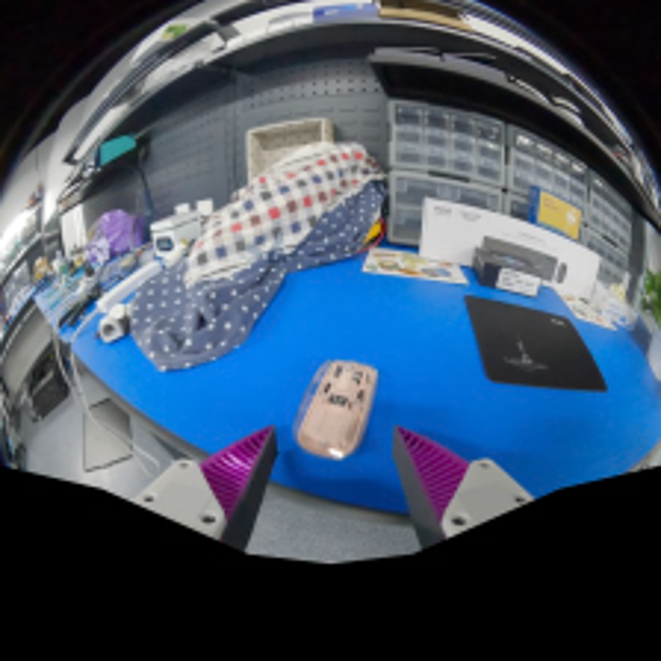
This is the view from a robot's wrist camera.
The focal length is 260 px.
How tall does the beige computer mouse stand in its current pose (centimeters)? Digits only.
1.9
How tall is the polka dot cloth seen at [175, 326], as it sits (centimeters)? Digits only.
12.6
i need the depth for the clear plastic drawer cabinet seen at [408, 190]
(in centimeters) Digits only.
52.6
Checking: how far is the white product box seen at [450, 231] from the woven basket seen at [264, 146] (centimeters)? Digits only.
63.9
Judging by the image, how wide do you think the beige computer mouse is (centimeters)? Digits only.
5.8
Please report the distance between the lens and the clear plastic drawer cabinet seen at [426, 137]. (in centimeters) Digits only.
43.6
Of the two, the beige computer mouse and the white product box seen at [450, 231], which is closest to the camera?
beige computer mouse
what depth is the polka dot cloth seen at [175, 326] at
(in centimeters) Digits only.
34.2
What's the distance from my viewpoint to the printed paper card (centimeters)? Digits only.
53.0
